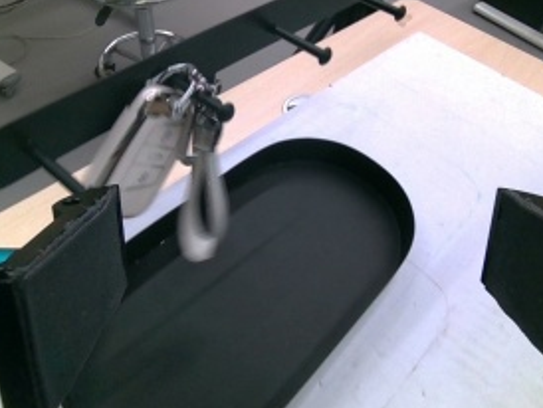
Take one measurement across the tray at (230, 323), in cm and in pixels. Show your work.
Actual size ≈ 15.6 cm
Edges: (147, 229), (316, 367)
Size in the image = √((316 − 147)² + (367 − 229)²) = 218 px
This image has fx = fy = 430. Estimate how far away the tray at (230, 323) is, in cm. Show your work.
Depth = focal length × actual size / size in the image = 430 × 15.6 / 218 = 30.8 cm
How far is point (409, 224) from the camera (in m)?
0.35
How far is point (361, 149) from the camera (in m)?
0.44
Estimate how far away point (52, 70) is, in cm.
148.9
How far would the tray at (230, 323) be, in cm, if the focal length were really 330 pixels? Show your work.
Depth = focal length × actual size / size in the image = 330 × 15.6 / 218 = 23.6 cm
